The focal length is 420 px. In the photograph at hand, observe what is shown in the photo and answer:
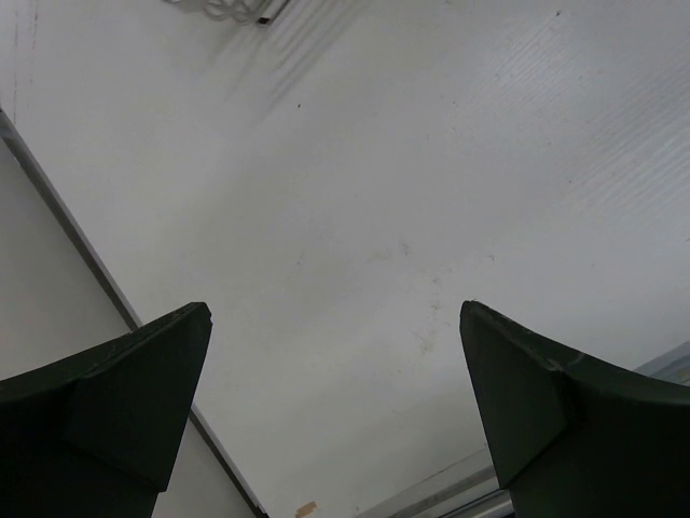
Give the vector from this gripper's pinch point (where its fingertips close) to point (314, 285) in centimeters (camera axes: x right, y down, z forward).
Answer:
(-2.3, 0.1, 21.3)

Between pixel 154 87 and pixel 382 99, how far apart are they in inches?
9.20

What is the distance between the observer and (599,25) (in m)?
0.259

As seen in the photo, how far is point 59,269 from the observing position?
528mm

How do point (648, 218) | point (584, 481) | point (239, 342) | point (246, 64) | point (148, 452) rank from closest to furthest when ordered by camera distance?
point (584, 481), point (148, 452), point (648, 218), point (246, 64), point (239, 342)

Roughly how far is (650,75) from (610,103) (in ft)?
0.080

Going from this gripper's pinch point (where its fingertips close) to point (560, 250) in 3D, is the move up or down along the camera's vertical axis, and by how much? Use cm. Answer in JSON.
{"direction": "up", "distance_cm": 2.6}

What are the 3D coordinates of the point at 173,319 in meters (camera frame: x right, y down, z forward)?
(-0.052, 0.016, 0.124)

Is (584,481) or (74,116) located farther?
(74,116)

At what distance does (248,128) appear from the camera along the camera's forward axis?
36.9 centimetres

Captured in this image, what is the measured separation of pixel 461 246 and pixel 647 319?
0.127 m

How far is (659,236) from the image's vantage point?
0.262 metres

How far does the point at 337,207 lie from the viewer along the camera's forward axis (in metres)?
0.345

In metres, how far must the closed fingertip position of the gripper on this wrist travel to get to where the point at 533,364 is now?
0.075

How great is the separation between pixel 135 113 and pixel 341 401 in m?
0.344

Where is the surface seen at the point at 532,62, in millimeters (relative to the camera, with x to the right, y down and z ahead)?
(122, -134, 277)

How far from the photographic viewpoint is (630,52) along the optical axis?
0.255 m

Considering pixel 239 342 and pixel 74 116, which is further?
pixel 74 116

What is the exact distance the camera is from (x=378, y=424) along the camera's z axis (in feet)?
1.169

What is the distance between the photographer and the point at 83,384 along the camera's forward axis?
3.20 inches

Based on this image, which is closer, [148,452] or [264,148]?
[148,452]

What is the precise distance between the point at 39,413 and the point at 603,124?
31.1cm

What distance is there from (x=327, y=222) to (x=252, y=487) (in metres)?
0.279

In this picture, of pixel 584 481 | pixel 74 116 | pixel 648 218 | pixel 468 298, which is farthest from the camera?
pixel 74 116

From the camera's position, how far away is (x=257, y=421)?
40.7 cm

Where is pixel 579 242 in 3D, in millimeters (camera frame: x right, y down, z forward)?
(154, -15, 280)

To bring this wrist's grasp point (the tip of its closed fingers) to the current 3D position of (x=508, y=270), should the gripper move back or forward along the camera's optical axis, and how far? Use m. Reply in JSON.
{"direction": "forward", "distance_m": 0.150}
